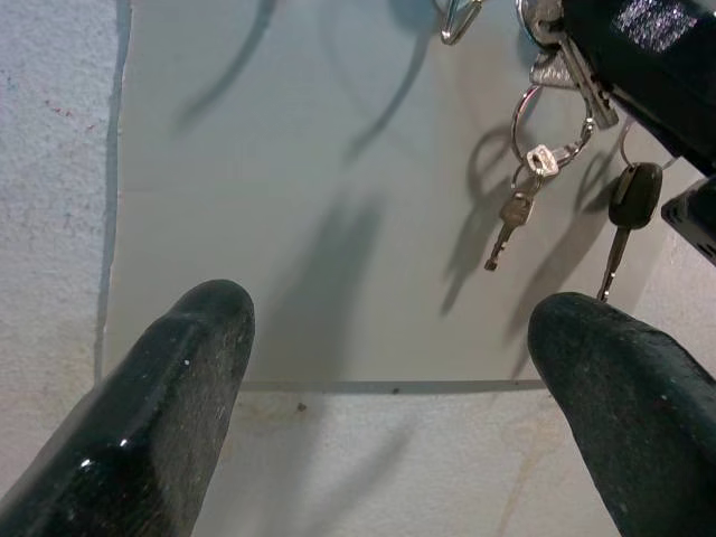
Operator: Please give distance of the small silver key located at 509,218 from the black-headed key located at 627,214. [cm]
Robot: 6.6 centimeters.
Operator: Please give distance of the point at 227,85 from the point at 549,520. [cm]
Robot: 41.3 centimeters.
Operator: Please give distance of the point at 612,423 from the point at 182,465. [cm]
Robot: 6.9 centimeters.
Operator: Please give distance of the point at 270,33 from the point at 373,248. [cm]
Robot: 10.0 centimeters.
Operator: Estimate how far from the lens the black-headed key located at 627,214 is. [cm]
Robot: 23.3 centimeters.
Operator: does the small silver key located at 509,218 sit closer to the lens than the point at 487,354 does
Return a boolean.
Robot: True
